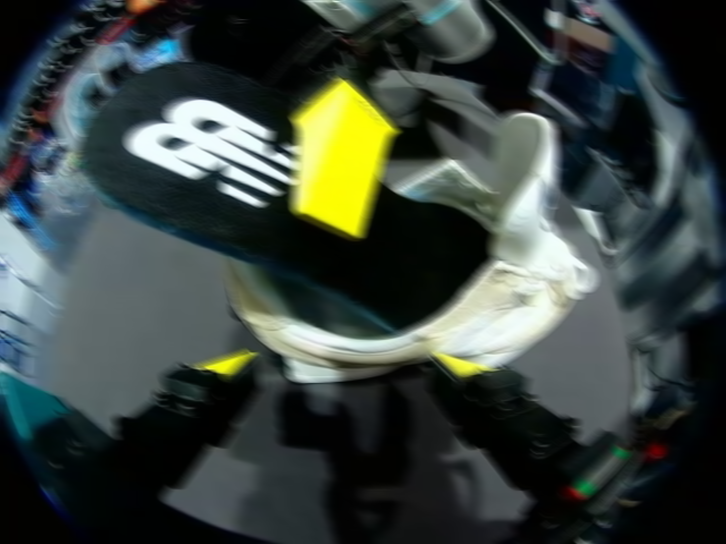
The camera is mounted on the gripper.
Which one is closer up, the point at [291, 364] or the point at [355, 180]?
the point at [355, 180]
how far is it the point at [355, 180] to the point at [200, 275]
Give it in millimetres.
226 millimetres
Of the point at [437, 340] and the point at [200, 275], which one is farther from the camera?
the point at [200, 275]
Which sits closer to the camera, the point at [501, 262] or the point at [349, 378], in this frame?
the point at [501, 262]
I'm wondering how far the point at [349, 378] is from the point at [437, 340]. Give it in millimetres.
90 millimetres
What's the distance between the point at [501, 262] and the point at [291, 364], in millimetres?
141 millimetres
